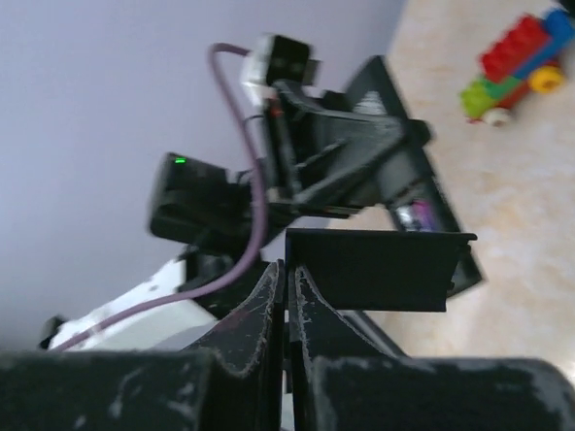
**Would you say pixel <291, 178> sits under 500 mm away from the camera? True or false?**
true

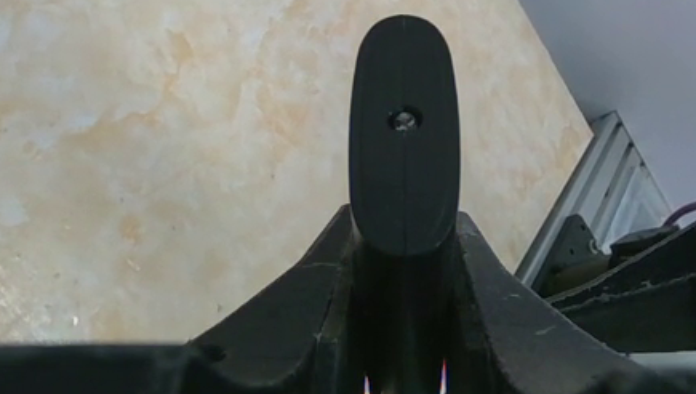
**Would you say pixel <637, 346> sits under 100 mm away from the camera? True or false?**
false

